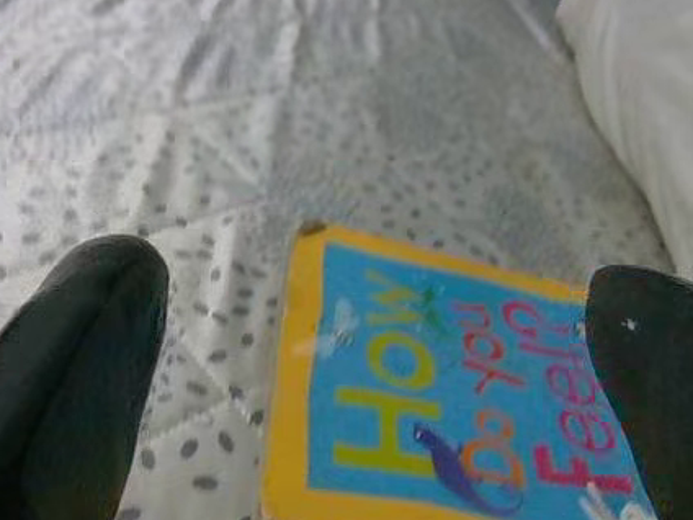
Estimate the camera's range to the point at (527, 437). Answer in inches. 11.5 in
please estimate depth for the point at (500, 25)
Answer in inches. 28.4 in
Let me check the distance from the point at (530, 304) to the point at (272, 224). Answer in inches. 5.8 in
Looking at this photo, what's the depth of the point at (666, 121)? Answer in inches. 17.7 in
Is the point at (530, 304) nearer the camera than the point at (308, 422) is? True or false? False
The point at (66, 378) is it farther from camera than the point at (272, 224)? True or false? False
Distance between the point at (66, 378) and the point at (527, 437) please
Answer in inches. 10.2 in
